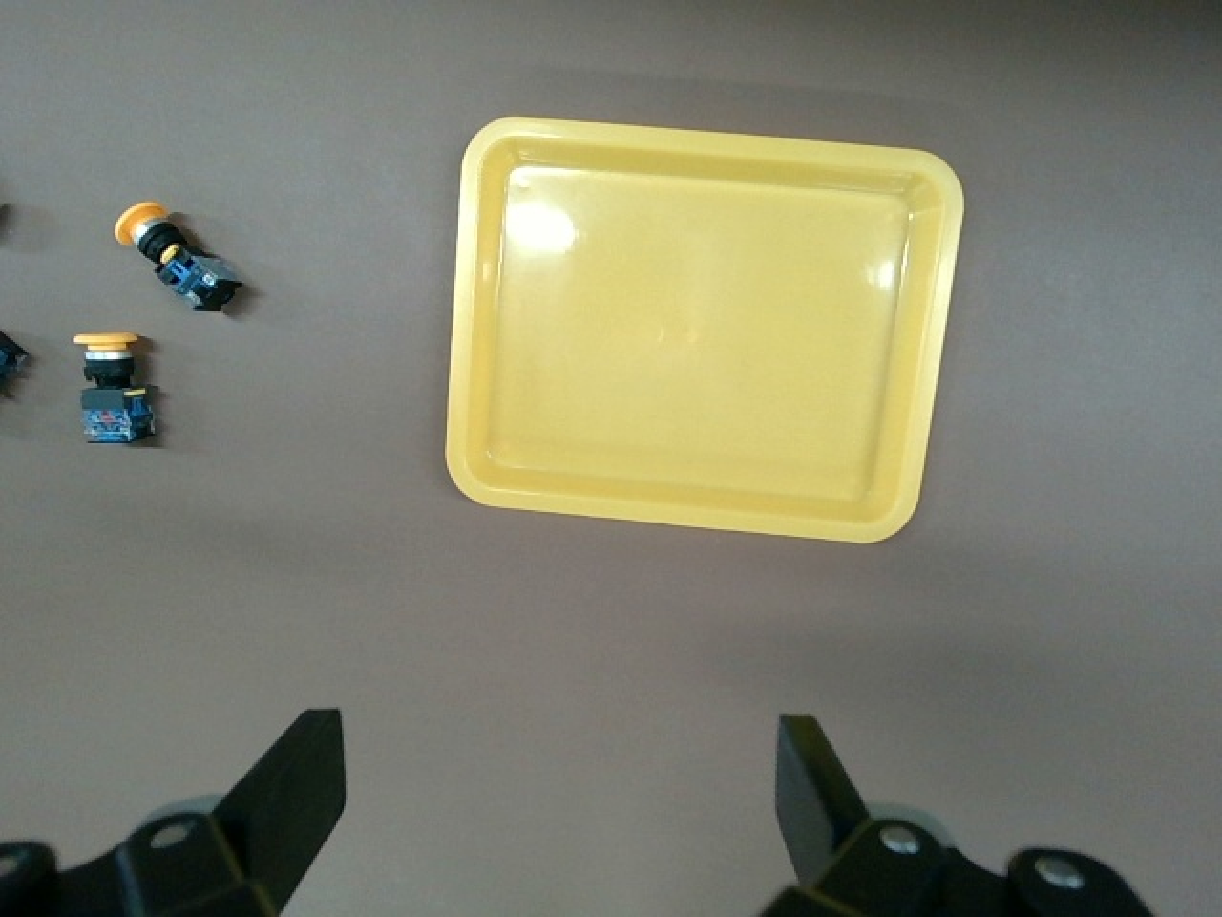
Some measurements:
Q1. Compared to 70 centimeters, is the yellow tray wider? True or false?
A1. false

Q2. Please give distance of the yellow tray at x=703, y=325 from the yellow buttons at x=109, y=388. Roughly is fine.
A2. about 44 centimeters

